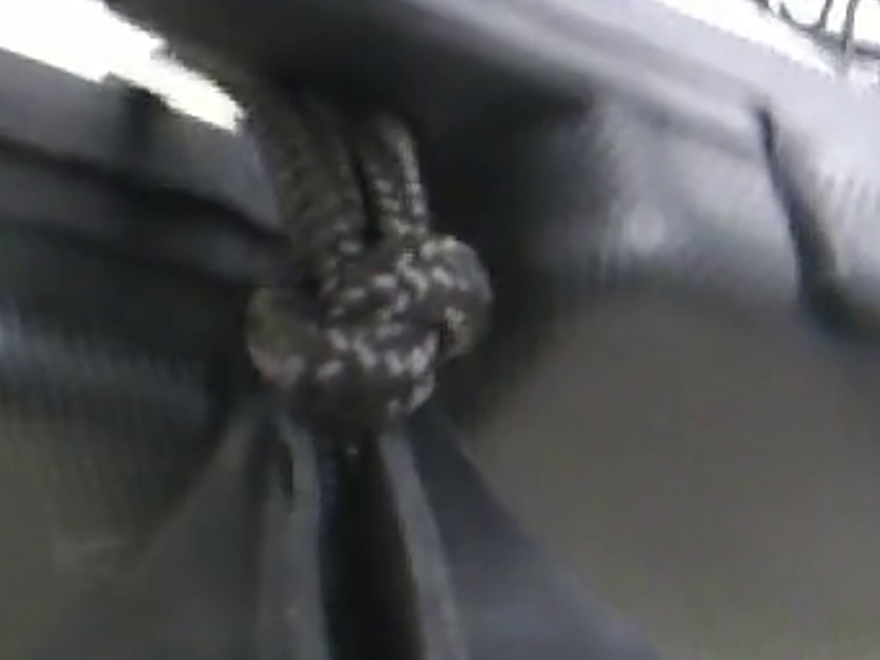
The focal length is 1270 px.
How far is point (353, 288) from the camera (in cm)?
11.0
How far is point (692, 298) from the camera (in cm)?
12.1
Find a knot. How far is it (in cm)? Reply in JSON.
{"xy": [353, 355], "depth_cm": 10.7}
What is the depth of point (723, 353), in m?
0.13
